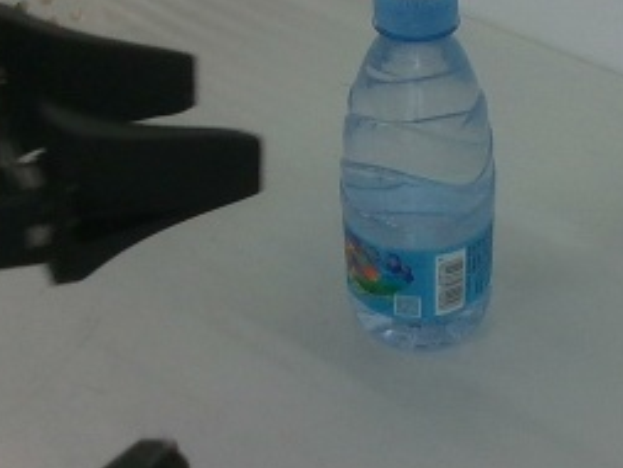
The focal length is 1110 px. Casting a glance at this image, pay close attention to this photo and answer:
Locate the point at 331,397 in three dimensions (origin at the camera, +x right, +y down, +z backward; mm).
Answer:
(9, 70, -479)

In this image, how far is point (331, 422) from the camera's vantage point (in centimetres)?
46.8

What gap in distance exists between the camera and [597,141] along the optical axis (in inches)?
24.33

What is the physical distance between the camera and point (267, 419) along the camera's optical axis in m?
0.472

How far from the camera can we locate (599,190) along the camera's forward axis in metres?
0.581

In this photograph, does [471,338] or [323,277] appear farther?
[323,277]

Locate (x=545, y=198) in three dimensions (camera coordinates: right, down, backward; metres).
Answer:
(0.123, -0.019, -0.579)

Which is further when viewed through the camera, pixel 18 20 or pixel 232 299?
pixel 232 299

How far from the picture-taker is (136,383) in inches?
19.49

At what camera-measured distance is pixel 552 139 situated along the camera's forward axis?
620mm

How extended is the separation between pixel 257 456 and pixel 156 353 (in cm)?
7.8

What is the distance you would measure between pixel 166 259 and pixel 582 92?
0.891 ft

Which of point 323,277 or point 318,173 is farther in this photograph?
point 318,173

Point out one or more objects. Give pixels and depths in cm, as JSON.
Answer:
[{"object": "bottle", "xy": [417, 166], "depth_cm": 42.9}]

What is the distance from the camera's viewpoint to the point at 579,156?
60.6cm

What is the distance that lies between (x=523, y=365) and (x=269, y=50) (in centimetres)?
31.1

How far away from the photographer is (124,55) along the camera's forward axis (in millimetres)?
432

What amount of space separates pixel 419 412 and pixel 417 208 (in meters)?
0.091
